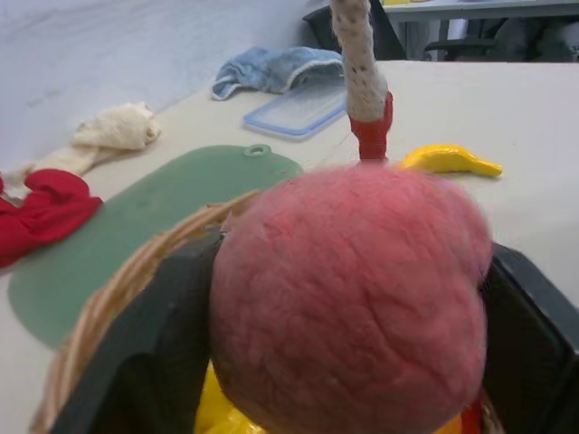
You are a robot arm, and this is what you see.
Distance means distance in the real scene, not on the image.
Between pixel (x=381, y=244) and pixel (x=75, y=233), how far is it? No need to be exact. About 46 cm, straight-line.
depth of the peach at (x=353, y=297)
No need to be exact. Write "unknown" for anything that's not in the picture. Estimated at 6 cm.
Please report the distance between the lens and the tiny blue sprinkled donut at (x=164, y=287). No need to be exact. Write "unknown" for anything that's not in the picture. unknown
